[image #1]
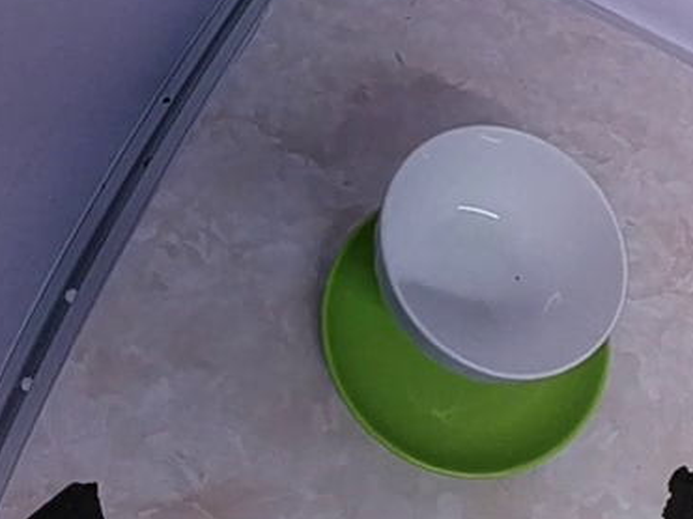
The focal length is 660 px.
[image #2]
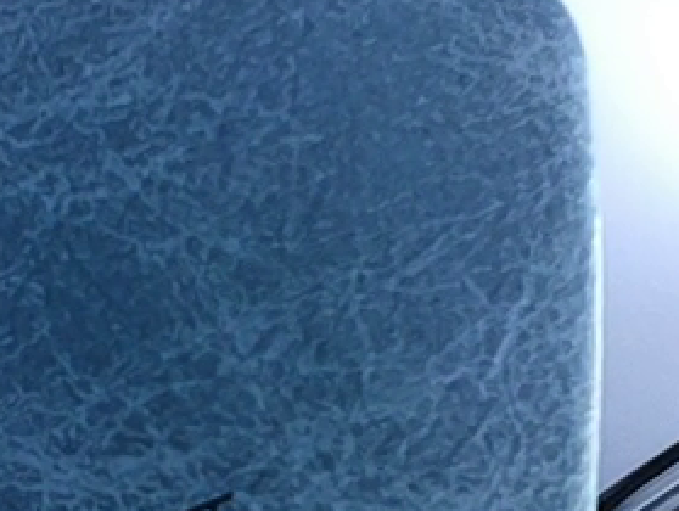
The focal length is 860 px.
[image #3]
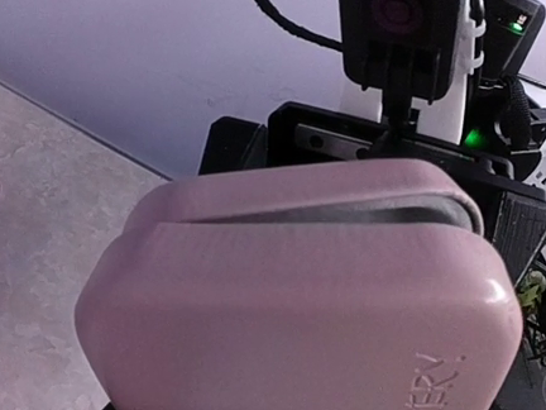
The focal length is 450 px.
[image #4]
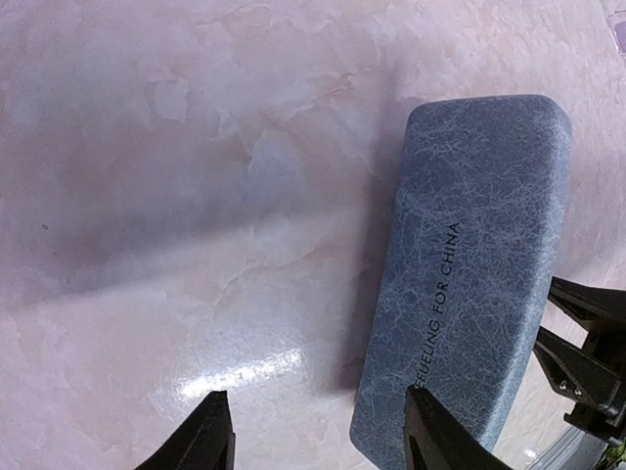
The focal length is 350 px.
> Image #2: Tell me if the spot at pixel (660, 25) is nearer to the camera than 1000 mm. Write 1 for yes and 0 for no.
1
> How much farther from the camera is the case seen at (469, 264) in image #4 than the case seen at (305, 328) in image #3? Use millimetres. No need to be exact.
54 mm
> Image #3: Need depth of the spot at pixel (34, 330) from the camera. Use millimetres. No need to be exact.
363 mm
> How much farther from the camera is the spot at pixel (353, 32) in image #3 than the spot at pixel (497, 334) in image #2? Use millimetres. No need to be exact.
59 mm
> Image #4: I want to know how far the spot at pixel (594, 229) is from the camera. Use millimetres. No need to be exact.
263 mm
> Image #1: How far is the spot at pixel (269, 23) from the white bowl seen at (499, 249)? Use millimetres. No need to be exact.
199 mm
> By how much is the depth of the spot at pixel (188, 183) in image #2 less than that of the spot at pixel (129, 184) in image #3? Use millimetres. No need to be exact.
520 mm
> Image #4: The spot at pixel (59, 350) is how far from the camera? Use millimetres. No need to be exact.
115 mm
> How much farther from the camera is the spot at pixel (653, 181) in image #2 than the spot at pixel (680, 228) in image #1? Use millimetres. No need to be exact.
203 mm
